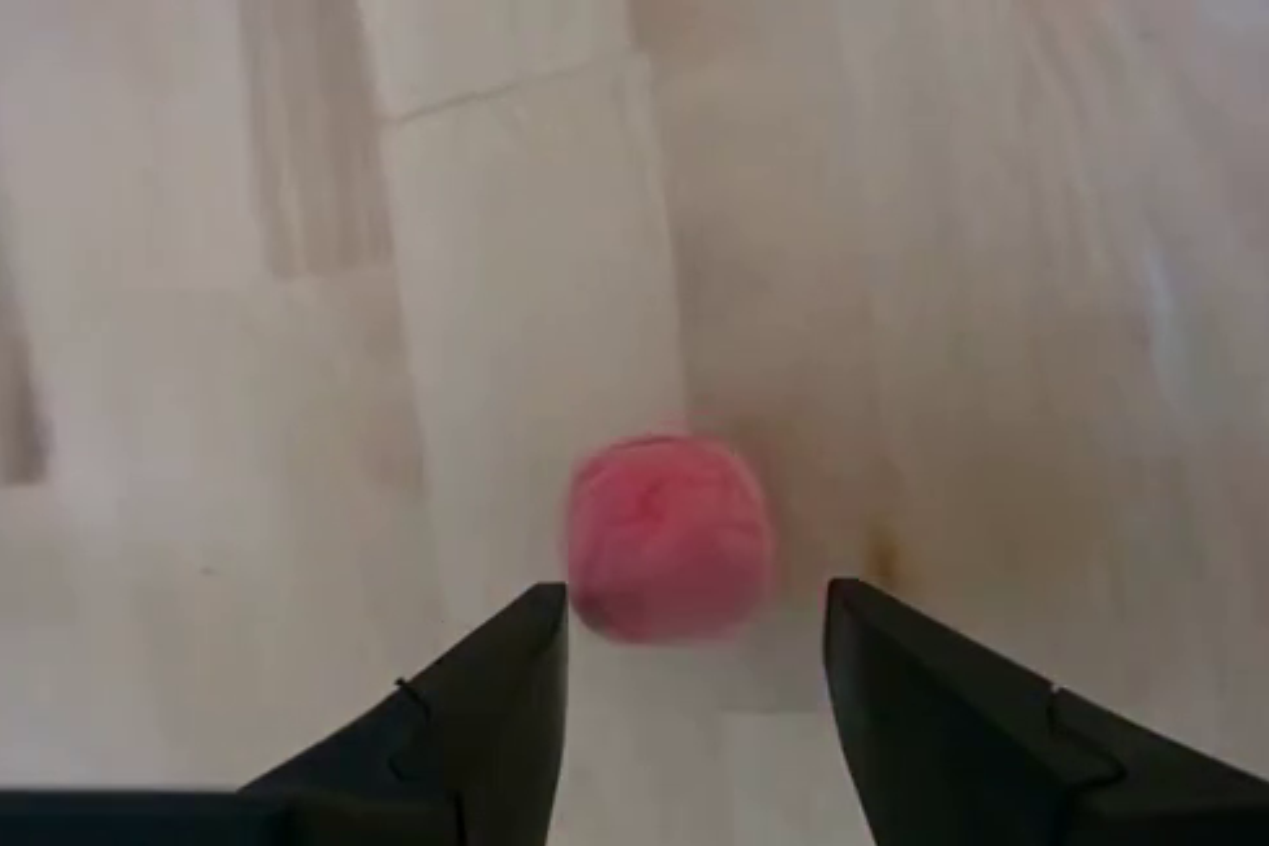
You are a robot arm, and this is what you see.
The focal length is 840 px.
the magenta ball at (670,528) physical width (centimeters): 2.8
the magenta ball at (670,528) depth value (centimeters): 10.9
